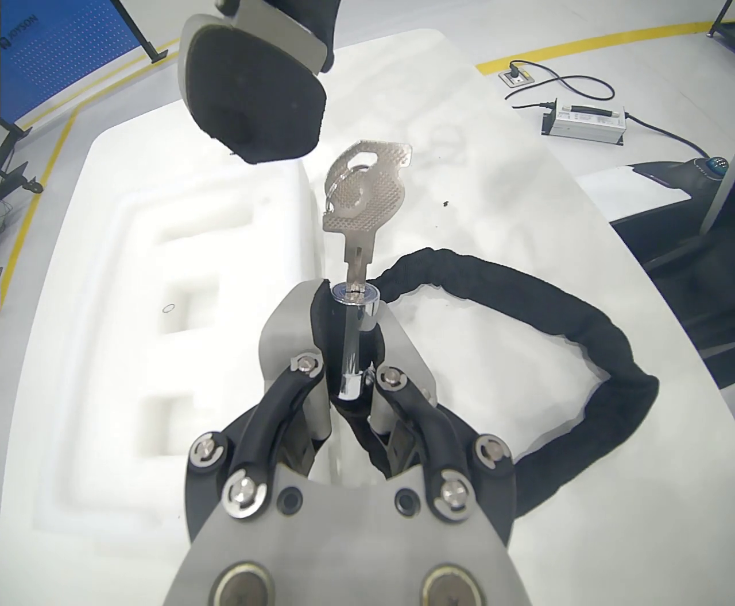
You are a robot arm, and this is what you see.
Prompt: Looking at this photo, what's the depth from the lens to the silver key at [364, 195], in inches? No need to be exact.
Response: 4

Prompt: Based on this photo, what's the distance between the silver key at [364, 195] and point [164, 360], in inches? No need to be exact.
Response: 8

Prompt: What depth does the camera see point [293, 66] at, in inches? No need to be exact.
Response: 4

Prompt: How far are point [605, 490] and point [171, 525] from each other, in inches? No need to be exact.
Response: 10

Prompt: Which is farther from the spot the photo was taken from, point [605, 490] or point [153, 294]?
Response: point [153, 294]

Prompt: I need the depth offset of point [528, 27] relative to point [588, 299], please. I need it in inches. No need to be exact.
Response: 44

